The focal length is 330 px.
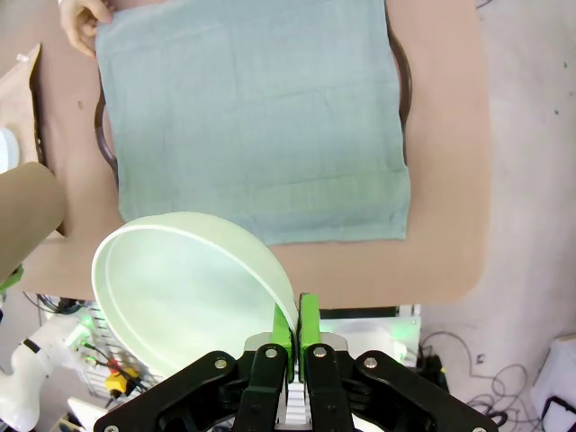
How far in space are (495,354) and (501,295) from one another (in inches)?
14.57

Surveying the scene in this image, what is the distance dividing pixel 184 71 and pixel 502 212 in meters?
1.278

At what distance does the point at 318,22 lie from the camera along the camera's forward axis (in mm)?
337

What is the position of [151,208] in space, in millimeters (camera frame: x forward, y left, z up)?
(492, 204, 28)

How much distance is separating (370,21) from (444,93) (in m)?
0.120

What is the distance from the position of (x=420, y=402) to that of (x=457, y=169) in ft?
1.130

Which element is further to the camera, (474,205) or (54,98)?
(54,98)

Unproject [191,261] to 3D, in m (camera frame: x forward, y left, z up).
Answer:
(0.168, 0.047, -0.019)

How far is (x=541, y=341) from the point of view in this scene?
1.250 metres

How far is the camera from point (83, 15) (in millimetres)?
379

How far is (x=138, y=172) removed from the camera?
0.478 meters

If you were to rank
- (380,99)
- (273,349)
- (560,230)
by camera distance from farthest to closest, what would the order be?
(560,230) → (380,99) → (273,349)

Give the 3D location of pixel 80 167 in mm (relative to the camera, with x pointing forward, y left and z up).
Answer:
(509, 360, 104)

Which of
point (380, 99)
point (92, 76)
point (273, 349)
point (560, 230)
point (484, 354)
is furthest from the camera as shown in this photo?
point (484, 354)

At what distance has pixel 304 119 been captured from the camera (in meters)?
0.382

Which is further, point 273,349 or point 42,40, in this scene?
point 42,40

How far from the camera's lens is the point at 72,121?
0.484m

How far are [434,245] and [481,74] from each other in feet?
0.737

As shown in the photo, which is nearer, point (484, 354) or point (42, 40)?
point (42, 40)

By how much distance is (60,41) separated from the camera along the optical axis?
1.445 feet

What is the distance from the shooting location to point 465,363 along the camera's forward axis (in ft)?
4.606

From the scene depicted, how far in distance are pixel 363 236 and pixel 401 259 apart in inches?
2.46

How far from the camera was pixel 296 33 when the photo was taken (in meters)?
0.350
